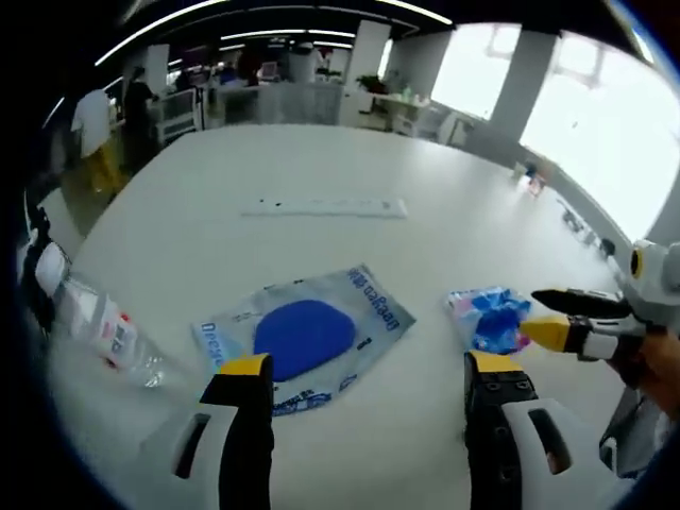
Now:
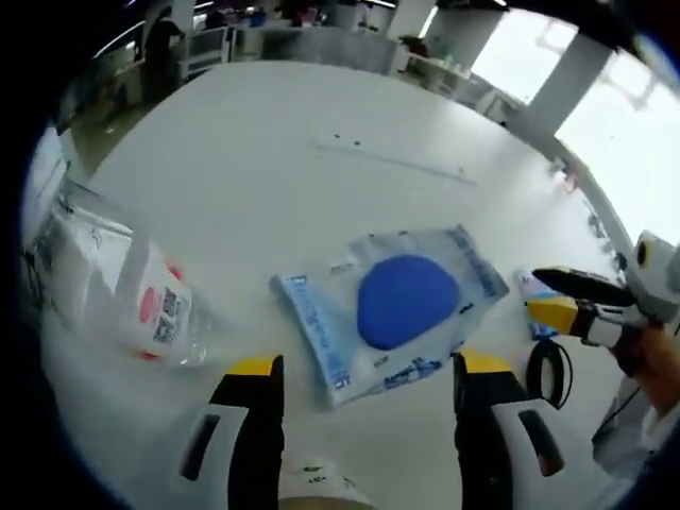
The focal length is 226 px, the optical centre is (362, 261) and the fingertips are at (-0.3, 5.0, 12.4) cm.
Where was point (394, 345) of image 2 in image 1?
[285, 378]
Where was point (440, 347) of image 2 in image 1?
[331, 381]
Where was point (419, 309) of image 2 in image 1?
[310, 347]
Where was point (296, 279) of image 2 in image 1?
[206, 326]
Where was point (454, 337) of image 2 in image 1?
[346, 372]
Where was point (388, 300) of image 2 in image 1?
[278, 340]
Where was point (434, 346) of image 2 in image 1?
[324, 380]
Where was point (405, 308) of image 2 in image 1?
[293, 347]
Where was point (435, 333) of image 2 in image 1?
[326, 368]
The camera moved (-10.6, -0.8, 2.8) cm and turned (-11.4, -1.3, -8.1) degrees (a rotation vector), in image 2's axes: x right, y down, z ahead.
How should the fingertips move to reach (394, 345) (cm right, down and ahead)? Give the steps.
Match in image 1: (285, 378)
Lens distortion: too large to triangulate
Estimated depth ≈ 17.0 cm
Right of the camera ≈ 2.6 cm
Down from the camera ≈ 6.7 cm
Offset = (right, down, depth) - fingertips = (2.6, 6.7, 17.0) - (-0.3, 5.0, 12.4) = (2.9, 1.7, 4.6) cm
Is that point where the fingertips would close? no
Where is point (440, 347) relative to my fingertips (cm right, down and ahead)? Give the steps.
Match in image 1: (331, 381)
Lens distortion: too large to triangulate
Estimated depth ≈ 18.2 cm
Right of the camera ≈ 7.0 cm
Down from the camera ≈ 7.7 cm
Offset = (right, down, depth) - fingertips = (7.0, 7.7, 18.2) - (-0.3, 5.0, 12.4) = (7.3, 2.7, 5.8) cm
Is that point where the fingertips would close? no
